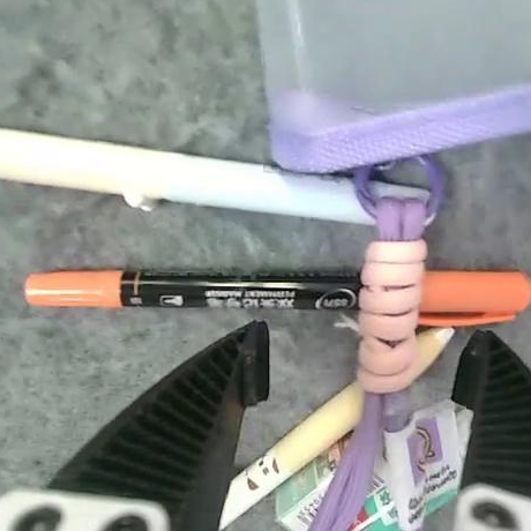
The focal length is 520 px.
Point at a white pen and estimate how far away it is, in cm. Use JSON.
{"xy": [147, 176], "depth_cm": 13.0}
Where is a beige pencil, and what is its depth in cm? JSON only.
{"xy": [339, 414], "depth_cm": 15.8}
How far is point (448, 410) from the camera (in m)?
0.167
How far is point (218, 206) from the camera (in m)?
0.137
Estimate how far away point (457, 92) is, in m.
0.139
